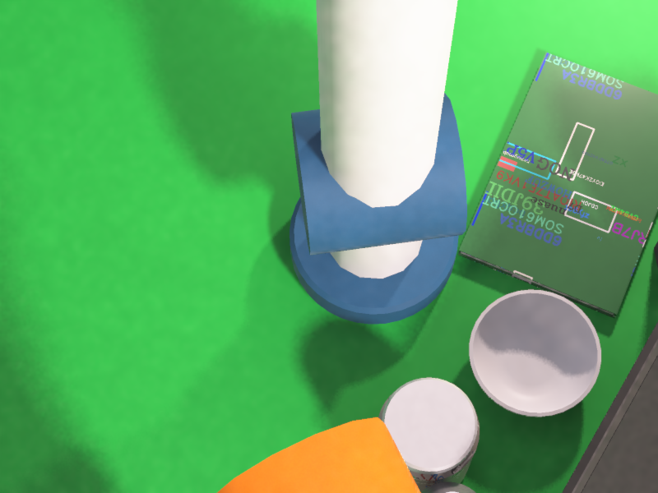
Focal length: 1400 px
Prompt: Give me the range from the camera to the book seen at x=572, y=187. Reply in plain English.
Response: Close to 120.0 cm.

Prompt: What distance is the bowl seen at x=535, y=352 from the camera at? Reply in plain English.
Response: Estimated at 115.5 cm.

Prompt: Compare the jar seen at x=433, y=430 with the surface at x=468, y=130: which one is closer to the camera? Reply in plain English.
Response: The jar seen at x=433, y=430, I think.

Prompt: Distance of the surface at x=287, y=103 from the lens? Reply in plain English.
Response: Roughly 124.3 cm from the viewpoint.

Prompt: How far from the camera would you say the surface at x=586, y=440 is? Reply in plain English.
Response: Looks like 113.3 cm.

